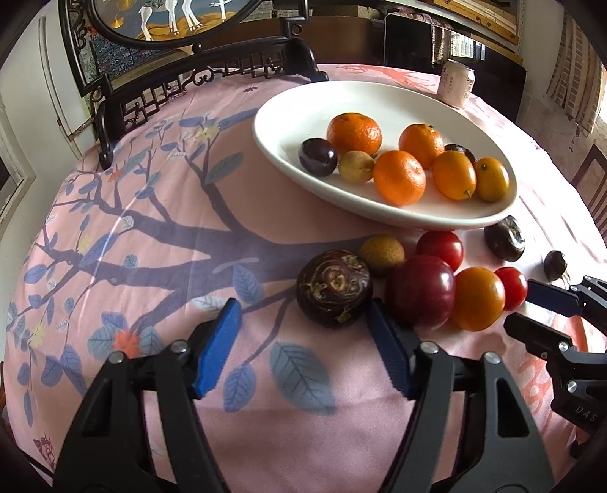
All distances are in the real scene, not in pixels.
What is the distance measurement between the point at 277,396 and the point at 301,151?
0.154 m

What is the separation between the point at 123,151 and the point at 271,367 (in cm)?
35.2

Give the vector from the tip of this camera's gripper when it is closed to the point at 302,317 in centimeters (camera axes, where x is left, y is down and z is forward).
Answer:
(0.1, 0.6, -0.9)

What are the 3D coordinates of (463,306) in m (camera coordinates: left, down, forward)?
(-0.084, 0.035, 0.098)

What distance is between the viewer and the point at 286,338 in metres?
0.115

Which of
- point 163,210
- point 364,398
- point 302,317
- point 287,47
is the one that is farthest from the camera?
point 287,47

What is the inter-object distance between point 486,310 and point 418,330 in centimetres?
4.0

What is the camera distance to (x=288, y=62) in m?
0.341

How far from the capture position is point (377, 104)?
10.08 inches

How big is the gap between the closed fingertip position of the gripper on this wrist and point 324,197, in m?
0.061

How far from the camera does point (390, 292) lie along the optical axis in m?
0.105

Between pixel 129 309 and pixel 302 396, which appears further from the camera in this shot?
pixel 129 309

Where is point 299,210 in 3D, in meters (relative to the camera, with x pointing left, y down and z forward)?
(0.003, -0.022, 0.163)

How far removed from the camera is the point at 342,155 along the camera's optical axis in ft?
0.558

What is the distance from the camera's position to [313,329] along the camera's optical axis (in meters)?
0.117

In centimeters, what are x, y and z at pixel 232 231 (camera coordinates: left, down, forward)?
(4.9, -0.6, 15.5)

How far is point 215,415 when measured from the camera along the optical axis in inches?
3.47

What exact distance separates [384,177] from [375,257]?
2.02 inches

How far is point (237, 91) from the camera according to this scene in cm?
33.9

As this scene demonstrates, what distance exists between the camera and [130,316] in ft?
0.387

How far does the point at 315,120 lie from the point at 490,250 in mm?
212

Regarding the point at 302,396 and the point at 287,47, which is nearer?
the point at 302,396

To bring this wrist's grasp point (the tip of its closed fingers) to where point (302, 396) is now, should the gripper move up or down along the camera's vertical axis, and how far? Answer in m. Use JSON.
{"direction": "down", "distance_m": 0.042}

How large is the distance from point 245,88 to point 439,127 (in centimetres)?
32.4

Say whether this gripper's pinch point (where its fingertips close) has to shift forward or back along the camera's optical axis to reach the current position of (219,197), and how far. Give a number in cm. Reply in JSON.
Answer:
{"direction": "forward", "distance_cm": 4.5}

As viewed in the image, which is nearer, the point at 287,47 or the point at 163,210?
the point at 163,210

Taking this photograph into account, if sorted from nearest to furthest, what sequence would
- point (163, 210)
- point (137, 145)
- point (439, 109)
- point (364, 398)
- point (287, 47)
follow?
point (364, 398), point (163, 210), point (439, 109), point (137, 145), point (287, 47)
